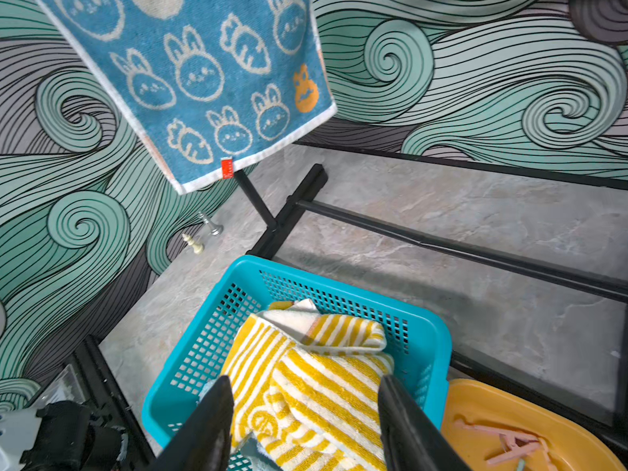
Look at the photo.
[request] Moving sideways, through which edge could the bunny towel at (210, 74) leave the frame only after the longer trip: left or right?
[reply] right
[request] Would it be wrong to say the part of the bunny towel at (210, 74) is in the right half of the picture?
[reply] yes
